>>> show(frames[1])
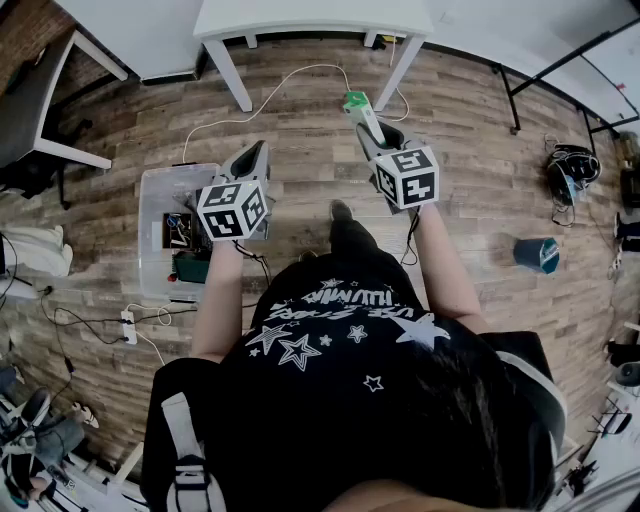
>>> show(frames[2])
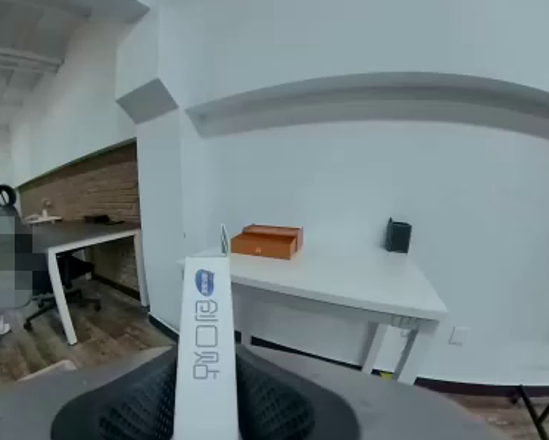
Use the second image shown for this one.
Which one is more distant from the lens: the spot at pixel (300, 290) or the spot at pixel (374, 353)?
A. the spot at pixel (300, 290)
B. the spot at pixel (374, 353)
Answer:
B.
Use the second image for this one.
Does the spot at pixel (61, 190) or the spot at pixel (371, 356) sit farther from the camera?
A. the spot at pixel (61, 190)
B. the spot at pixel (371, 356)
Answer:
A.
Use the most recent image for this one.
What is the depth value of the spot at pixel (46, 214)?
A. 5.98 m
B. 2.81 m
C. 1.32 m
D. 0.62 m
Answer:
B.
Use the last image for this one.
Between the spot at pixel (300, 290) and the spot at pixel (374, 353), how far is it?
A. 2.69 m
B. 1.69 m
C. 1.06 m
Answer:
C.
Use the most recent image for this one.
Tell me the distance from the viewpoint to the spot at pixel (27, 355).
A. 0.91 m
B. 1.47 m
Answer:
A.
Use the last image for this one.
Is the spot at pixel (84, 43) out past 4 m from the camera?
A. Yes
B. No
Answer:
B.
